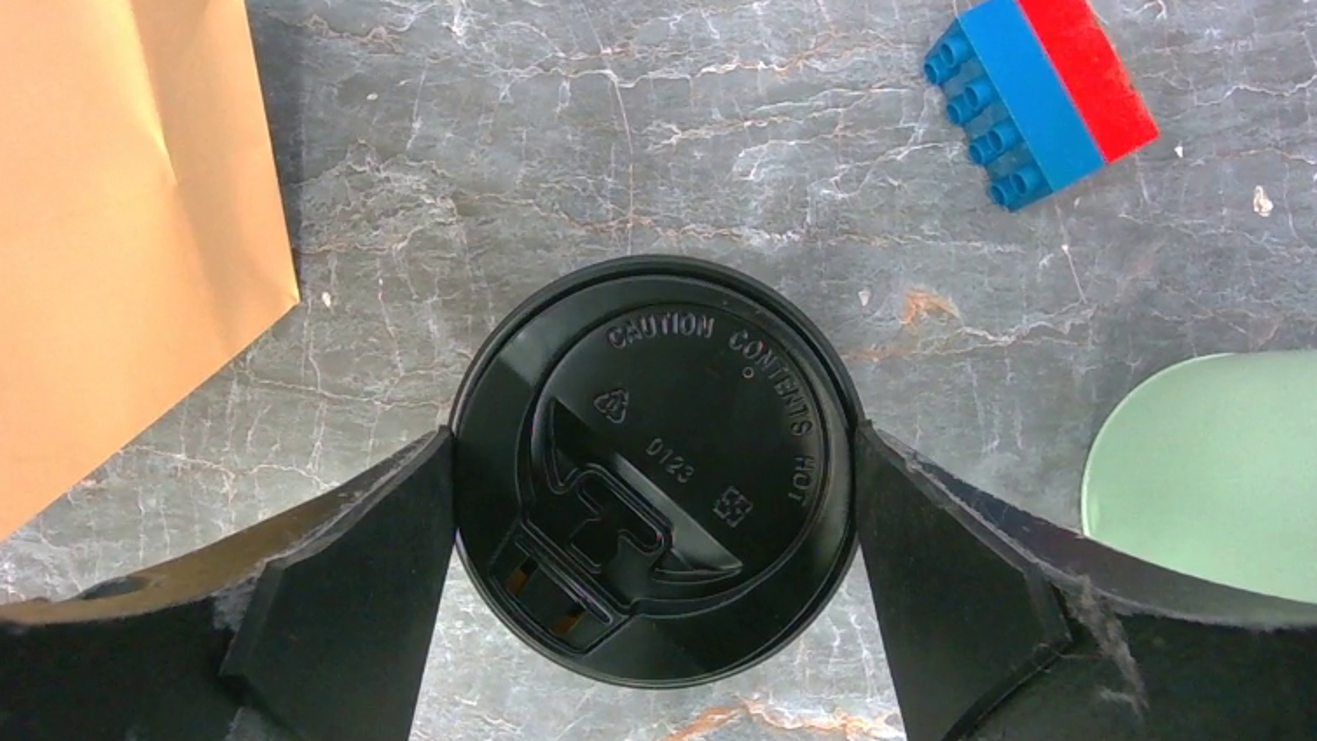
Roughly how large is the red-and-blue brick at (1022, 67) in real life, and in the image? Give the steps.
Actual size ≈ 6.4 cm
Edges: (985, 0), (1083, 179)
Apparent size = √((1083 - 985)² + (179 - 0)²) = 204 px
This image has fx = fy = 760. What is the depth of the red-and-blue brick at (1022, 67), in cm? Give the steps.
Distance from the camera = focal length × actual size / apparent size = 760 × 6.4 / 204 = 23.8 cm
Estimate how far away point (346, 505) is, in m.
0.102
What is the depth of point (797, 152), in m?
0.268
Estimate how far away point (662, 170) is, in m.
0.268
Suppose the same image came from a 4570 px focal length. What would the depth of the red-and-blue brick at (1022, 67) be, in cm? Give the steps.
Distance from the camera = focal length × actual size / apparent size = 4570 × 6.4 / 204 = 143.4 cm
